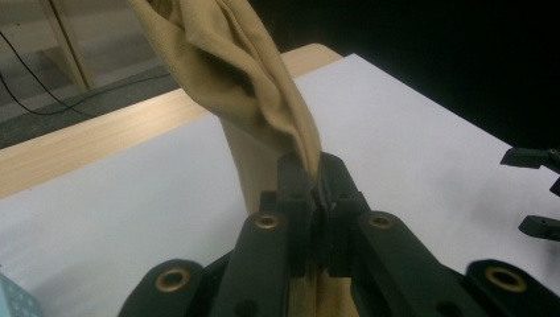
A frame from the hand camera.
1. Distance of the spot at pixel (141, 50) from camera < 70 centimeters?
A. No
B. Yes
A.
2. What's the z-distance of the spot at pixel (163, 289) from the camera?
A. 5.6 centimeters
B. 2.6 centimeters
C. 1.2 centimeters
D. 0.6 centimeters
A.
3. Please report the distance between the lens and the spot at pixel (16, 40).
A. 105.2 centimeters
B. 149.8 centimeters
A.
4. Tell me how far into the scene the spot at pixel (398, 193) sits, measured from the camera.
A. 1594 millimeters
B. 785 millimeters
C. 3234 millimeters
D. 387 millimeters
D.
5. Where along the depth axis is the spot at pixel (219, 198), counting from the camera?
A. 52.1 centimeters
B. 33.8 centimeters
B.
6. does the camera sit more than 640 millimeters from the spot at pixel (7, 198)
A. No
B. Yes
A.
